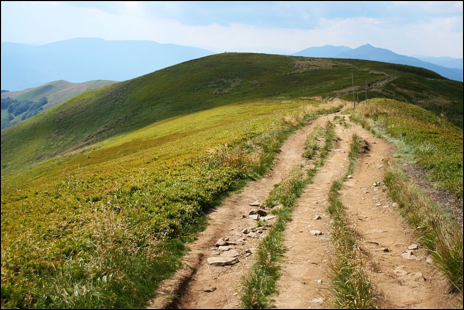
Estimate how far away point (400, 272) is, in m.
7.660
